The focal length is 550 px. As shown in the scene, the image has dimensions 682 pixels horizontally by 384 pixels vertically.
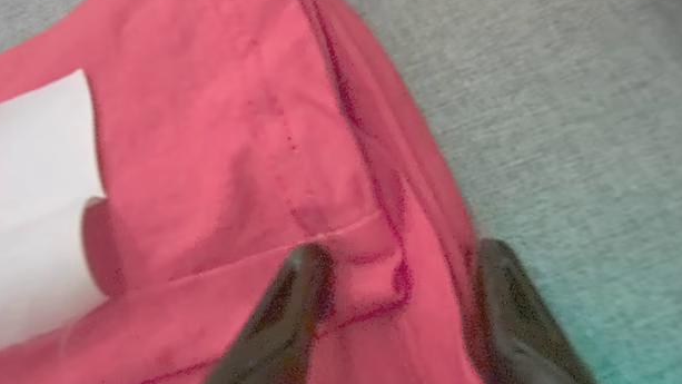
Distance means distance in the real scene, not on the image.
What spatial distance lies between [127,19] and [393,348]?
9.9cm

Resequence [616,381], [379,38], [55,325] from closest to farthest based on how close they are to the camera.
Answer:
[616,381]
[55,325]
[379,38]

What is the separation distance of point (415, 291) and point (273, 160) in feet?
0.12

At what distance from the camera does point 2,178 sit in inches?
4.95

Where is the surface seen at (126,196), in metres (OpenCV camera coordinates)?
(-0.043, 0.001, 0.115)

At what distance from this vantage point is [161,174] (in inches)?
4.54

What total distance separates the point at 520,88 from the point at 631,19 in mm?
28

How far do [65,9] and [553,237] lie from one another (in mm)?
155

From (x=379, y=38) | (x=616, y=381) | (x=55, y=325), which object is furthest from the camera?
(x=379, y=38)

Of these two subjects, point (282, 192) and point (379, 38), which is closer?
point (282, 192)

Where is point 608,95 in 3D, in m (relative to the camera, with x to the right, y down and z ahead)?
(0.054, -0.020, 0.106)

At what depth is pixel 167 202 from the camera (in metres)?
0.11

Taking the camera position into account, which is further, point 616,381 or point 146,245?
point 146,245

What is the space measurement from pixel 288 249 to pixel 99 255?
36 mm

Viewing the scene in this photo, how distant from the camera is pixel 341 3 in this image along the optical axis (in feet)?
0.43

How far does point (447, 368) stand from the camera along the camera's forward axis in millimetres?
87

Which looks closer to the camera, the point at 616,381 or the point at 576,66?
the point at 616,381

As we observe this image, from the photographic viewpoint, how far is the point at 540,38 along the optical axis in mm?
117

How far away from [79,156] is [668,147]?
0.393ft

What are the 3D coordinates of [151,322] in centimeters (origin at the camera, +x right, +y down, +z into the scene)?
(-3.5, 2.4, 10.5)

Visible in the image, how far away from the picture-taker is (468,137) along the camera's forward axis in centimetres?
11.1

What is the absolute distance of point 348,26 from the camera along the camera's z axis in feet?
0.41

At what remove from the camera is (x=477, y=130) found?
0.11 metres
